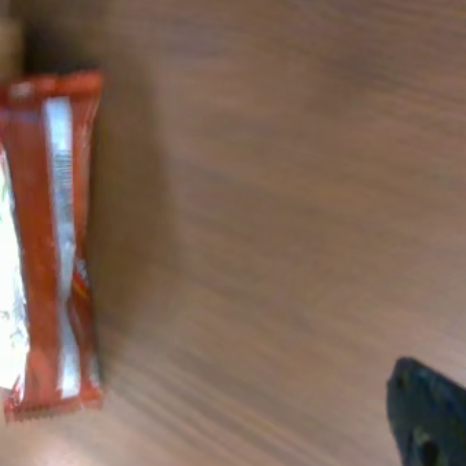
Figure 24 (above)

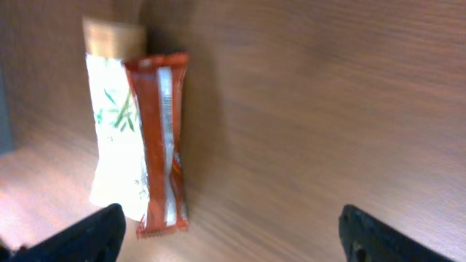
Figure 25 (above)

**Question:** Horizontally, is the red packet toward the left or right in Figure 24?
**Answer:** Left

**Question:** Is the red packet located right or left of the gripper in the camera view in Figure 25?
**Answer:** Left

